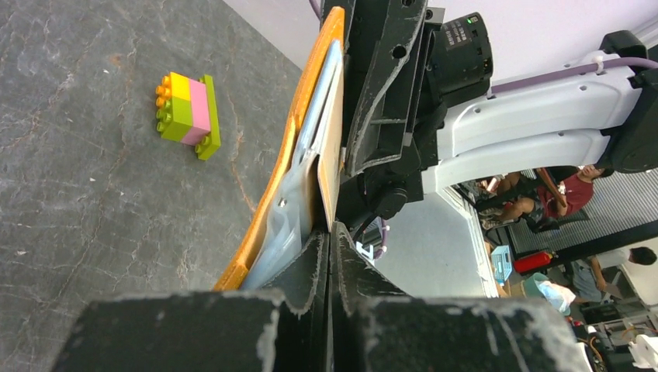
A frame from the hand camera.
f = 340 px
Query: Let me know the length of the green brick @ <174, 114>.
Result: 1.7 inches
Query: What's the depth of the green brick @ <174, 114> in this frame?
Result: 12.7 inches
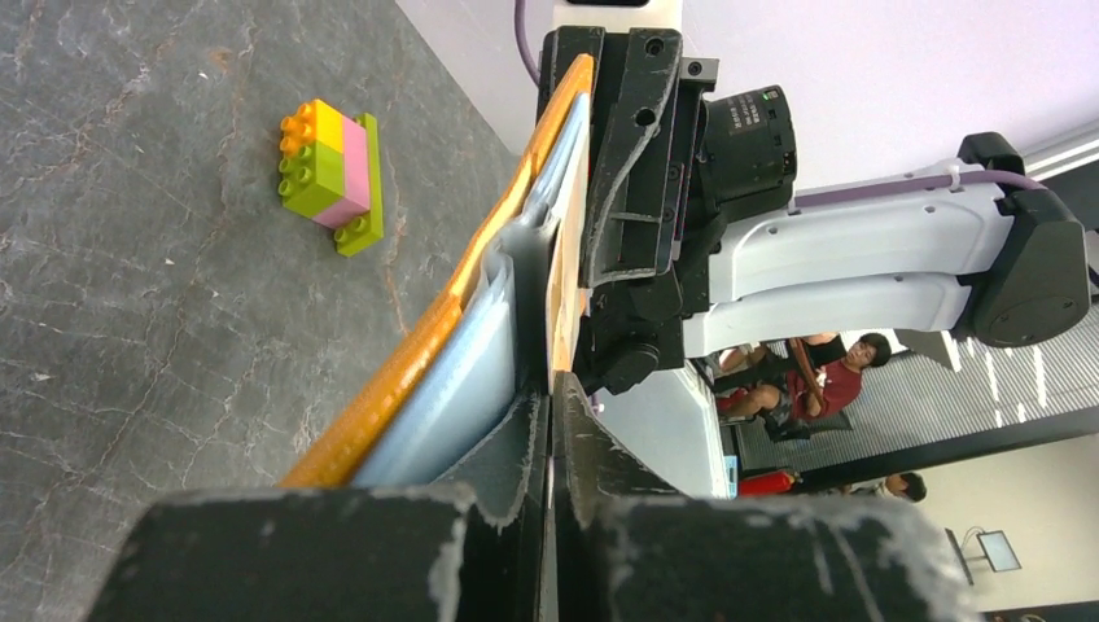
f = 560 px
Query: What's the depth of the green brick @ <310, 188> in this frame?
Result: 12.4 inches
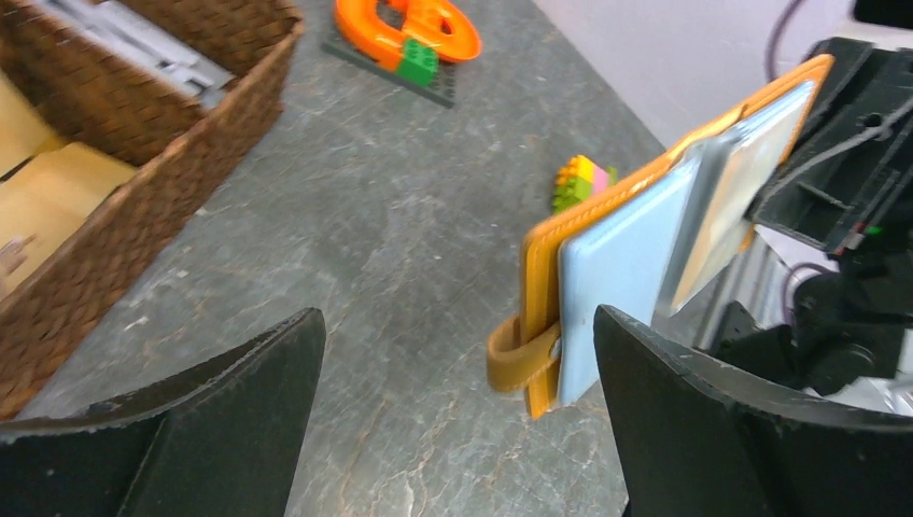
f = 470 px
Query: What's the depth of the mustard-orange bifold card holder @ <524, 355> in this frame?
Result: 5.9 inches
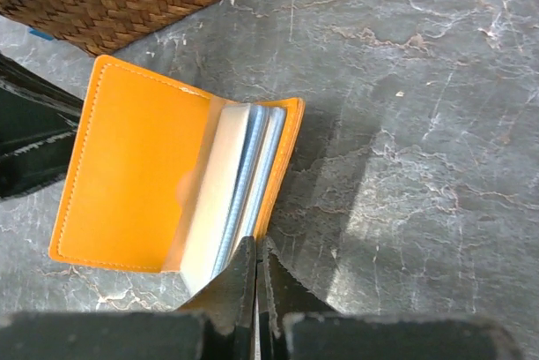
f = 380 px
Query: What's the depth of the card holder @ <150, 117> in this frame?
Result: 7.0 inches
